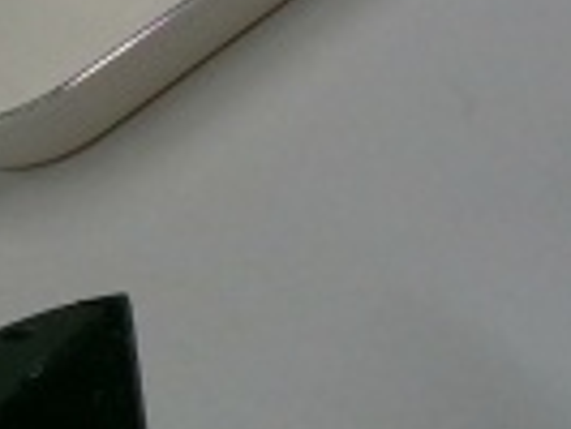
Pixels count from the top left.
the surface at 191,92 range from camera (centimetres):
20.7
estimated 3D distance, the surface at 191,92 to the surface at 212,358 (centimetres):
6.8
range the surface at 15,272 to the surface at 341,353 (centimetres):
6.9
